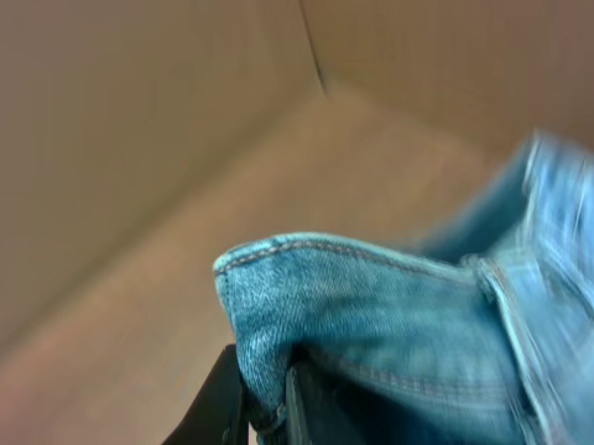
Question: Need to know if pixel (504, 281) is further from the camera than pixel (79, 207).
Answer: Nope

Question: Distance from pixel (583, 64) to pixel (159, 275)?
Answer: 469 mm

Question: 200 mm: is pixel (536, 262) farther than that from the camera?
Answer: Yep

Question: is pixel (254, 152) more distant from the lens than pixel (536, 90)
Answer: Yep

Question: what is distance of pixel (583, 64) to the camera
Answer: 344 mm

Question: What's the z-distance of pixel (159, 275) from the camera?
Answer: 485 mm

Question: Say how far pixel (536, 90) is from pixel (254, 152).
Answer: 327 mm

